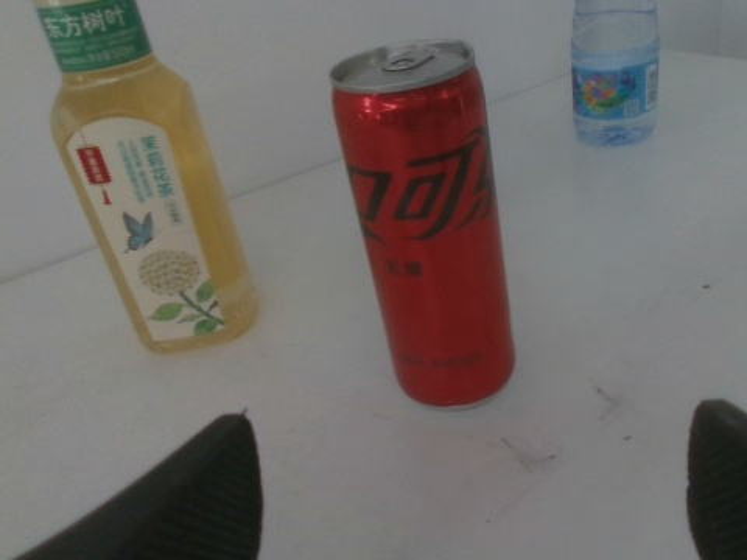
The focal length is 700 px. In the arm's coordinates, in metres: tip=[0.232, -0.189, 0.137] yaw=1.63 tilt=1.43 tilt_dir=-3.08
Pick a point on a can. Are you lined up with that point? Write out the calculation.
Can: pixel (424, 226)
Where the gripper would land if lowered vertically: below the picture
Offset right in the picture ≈ -0.014 m
Offset up in the picture ≈ 0.143 m
Picture right, in the arm's axes = (cos(yaw), sin(yaw)) = (cos(1.63), sin(1.63)) = (-0.059, 0.998)
Picture up, in the arm's axes = (-sin(yaw), cos(yaw)) = (-0.998, -0.059)
Move = offset right × picture right + offset up × picture up = -0.014 × (-0.059, 0.998) + 0.143 × (-0.998, -0.059) = (-0.142, -0.022) m
Goal = tip + move = (0.232, -0.189) + (-0.142, -0.022) = (0.090, -0.211) m
Distance to move = √((-0.142)² + (-0.022)²) = 0.144 m
Lined up (within 0.02 m)? 0.144 ≥ 0.02, so no
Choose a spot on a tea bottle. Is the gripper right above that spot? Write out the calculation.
Tea bottle: pixel (147, 185)
Where the gripper would land if lowered vertically: below the picture
Offset right in the picture ≈ -0.142 m
Offset up in the picture ≈ 0.217 m
Picture right, in the arm's axes = (cos(yaw), sin(yaw)) = (cos(1.63), sin(1.63)) = (-0.059, 0.998)
Picture up, in the arm's axes = (-sin(yaw), cos(yaw)) = (-0.998, -0.059)
Move = offset right × picture right + offset up × picture up = -0.142 × (-0.059, 0.998) + 0.217 × (-0.998, -0.059) = (-0.208, -0.155) m
Goal = tip + move = (0.232, -0.189) + (-0.208, -0.155) = (0.024, -0.344) m
Distance to move = √((-0.208)² + (-0.155)²) = 0.259 m
Lined up (within 0.02 m)? 0.259 ≥ 0.02, so no
